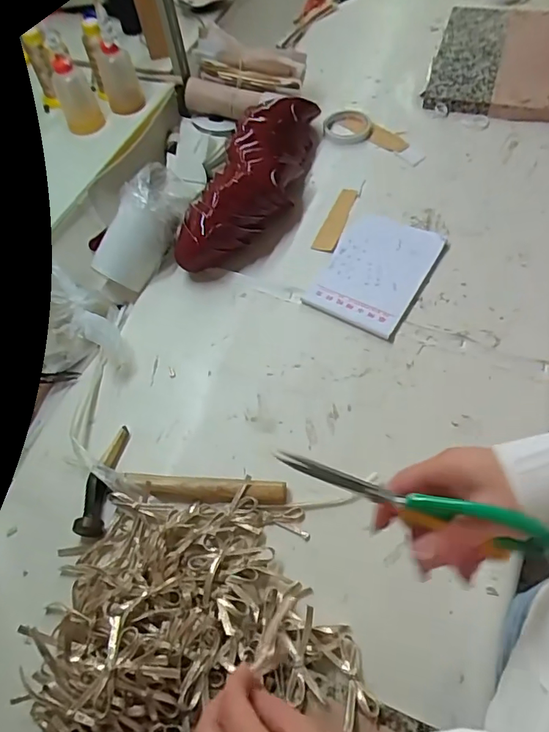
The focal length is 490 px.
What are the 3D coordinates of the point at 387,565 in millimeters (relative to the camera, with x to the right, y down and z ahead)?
(126, 222, 546)

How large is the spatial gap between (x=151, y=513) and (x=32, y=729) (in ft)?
0.753

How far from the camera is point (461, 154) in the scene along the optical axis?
2.998 feet

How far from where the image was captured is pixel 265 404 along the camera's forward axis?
661mm

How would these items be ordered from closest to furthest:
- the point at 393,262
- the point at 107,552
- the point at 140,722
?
the point at 140,722 → the point at 107,552 → the point at 393,262

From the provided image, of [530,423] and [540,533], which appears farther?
[530,423]

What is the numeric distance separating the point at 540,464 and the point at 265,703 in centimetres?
25.1

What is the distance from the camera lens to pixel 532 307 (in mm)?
703

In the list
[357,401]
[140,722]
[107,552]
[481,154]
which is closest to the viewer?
[140,722]

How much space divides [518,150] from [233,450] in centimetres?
76.4

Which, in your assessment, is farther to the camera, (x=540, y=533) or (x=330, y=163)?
(x=330, y=163)

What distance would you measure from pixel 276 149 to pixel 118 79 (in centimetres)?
36.2

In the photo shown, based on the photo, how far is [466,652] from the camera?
1.635ft

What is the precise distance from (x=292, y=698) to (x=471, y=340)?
49.0 centimetres

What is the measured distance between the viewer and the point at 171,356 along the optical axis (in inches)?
28.22

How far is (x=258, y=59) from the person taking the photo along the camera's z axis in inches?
39.05

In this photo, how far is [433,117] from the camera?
0.982 meters

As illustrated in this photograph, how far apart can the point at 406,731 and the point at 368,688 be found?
0.046 m

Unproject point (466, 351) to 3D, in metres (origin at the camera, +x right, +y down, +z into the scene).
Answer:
(0.265, -0.021, 0.679)

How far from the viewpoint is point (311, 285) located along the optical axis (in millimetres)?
757

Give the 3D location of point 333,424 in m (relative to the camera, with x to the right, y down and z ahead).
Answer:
(0.077, 0.076, 0.642)

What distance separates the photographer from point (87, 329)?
0.708 metres
